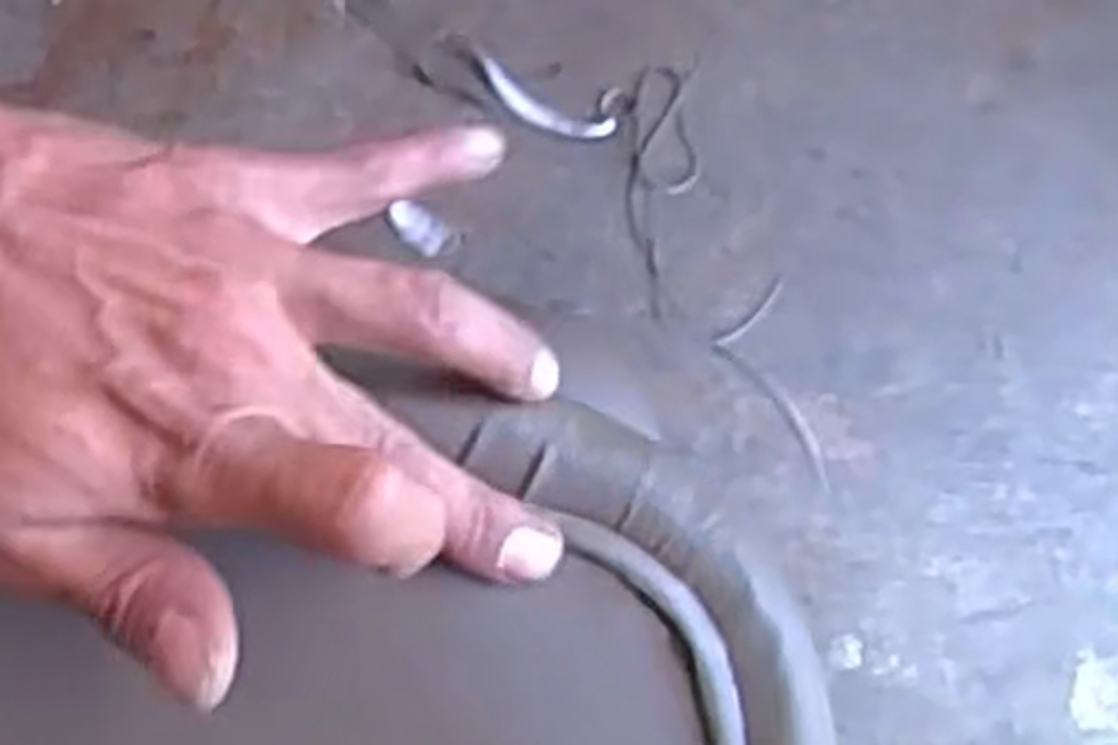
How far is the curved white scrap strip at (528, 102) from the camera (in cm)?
116.0
